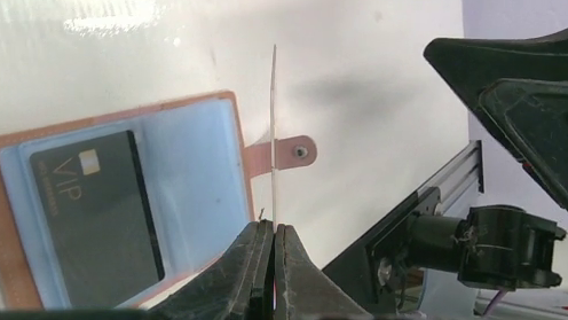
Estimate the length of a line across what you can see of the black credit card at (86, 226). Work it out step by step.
Physical size: about 5.1 cm
Opposite edges: (52, 235), (149, 210)
Size in the image = sqrt((149 - 52)^2 + (235 - 210)^2) = 100 px
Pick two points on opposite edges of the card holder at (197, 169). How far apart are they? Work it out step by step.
Physical size: about 10.1 cm
Opposite edges: (107, 115), (144, 300)
Size in the image = sqrt((144 - 107)^2 + (300 - 115)^2) = 189 px
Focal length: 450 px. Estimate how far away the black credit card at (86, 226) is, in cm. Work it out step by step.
Distance = focal length * physical size / size in the image = 450 * 5.1 / 100 = 22.9 cm
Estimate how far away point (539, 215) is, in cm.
73.7
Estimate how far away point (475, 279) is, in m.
0.445
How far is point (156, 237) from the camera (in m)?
0.249
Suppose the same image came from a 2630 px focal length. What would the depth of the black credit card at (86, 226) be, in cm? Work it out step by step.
Distance = focal length * physical size / size in the image = 2630 * 5.1 / 100 = 134.1 cm
